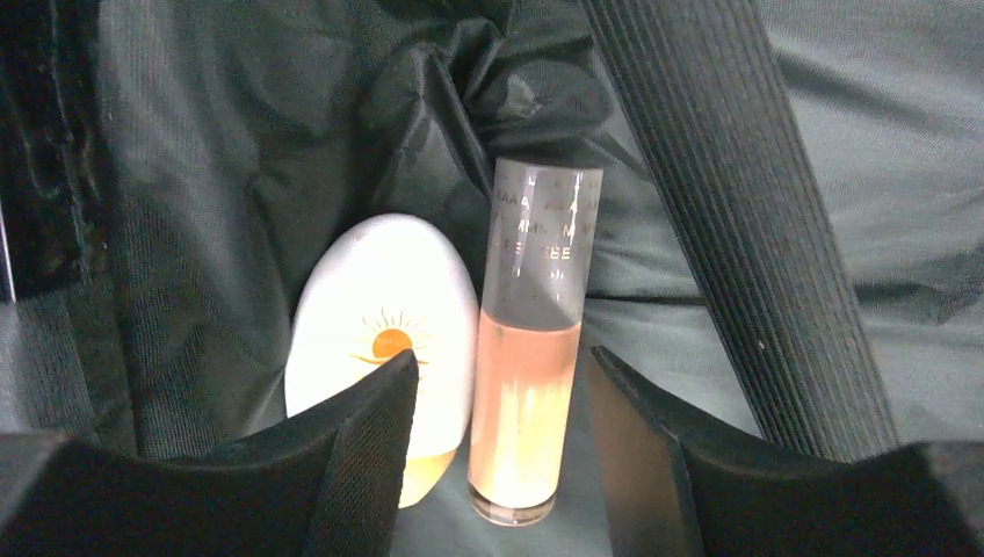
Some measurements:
(1) Where in the image do you see a white oval bottle, and how far from the camera (in metres)?
Solution: (378, 303), 0.15 metres
